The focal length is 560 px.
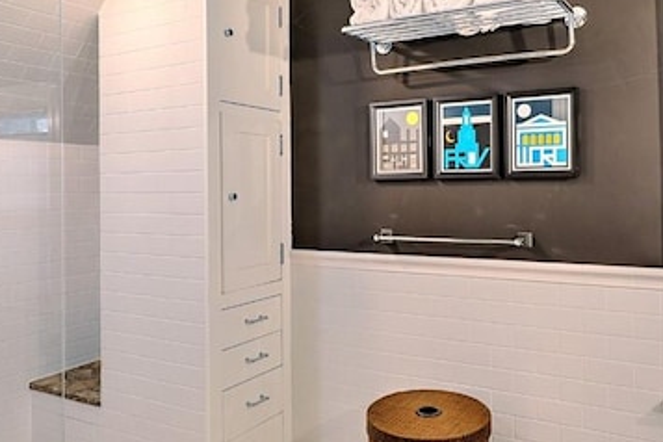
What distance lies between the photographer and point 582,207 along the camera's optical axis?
1.79 metres

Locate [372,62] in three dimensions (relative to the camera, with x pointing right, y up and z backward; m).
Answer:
(0.17, 0.63, -2.18)

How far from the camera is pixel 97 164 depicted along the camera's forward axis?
2.41 metres

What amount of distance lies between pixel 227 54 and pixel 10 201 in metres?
0.92

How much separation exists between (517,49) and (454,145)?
0.41 meters

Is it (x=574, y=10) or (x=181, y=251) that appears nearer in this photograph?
(x=574, y=10)

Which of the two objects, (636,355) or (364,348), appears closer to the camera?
(636,355)

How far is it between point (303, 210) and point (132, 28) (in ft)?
3.21

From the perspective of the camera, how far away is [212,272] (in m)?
2.10

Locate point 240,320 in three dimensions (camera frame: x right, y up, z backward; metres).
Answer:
(-0.33, -0.37, -2.23)

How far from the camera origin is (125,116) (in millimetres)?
2315

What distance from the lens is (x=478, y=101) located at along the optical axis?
1946 millimetres

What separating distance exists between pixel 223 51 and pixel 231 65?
0.06 metres

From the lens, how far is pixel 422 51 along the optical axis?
6.83 feet

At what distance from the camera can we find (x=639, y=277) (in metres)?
1.69

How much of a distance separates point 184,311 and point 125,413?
53 cm

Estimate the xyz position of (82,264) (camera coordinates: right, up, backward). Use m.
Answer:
(-0.96, -0.16, -2.36)

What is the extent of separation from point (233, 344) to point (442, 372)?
2.60ft

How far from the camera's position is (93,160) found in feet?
7.88

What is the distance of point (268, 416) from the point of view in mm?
2381

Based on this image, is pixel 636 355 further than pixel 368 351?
No
